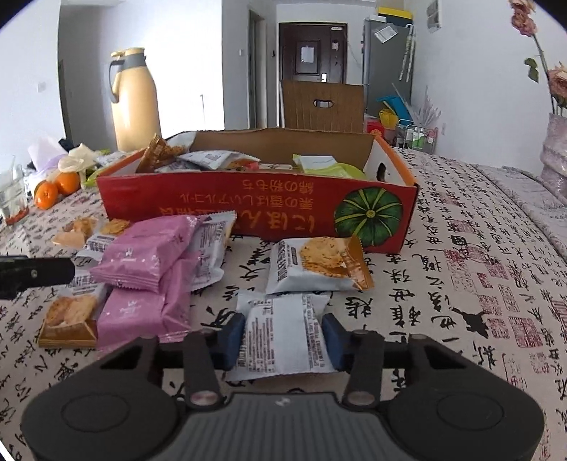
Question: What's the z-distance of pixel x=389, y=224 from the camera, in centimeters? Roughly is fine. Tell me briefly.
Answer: The distance from the camera to pixel x=389, y=224 is 22 cm.

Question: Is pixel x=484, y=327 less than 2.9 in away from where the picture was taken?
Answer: No.

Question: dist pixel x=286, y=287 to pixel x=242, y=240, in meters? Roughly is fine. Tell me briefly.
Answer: The distance of pixel x=286, y=287 from pixel x=242, y=240 is about 0.10 m.

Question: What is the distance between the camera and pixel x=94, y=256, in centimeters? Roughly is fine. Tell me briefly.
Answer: Pixel x=94, y=256 appears at a camera distance of 20 cm.

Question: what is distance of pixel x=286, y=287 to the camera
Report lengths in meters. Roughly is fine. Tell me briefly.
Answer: Looking through the camera, pixel x=286, y=287 is about 0.16 m away.

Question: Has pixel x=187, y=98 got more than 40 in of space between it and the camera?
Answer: Yes.

